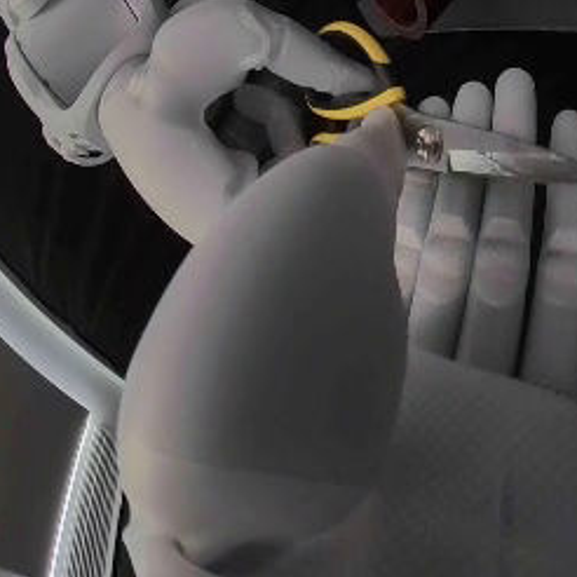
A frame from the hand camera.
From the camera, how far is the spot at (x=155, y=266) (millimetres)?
1158 mm
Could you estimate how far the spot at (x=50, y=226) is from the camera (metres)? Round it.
0.98 m
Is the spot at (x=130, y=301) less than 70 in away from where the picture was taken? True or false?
true
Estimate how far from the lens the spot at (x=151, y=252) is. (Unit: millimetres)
1129 mm
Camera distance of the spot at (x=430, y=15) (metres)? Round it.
0.16 m
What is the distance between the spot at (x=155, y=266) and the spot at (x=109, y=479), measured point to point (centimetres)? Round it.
78 cm
